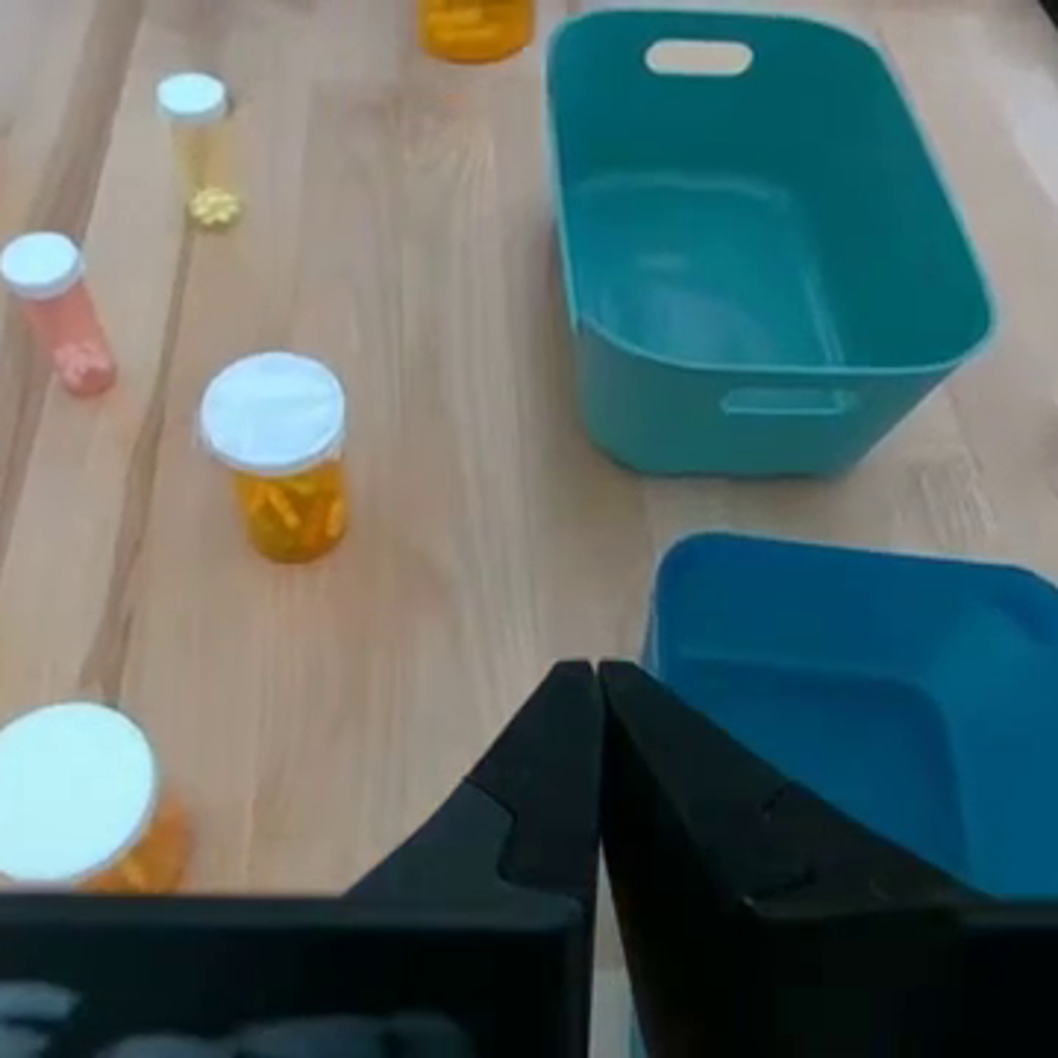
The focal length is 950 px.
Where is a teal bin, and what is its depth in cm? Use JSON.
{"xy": [777, 295], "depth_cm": 42.7}
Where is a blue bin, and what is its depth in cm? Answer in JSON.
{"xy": [883, 665], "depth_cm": 32.7}
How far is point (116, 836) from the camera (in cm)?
22.5
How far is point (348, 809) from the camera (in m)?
0.297
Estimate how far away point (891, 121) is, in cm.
38.5
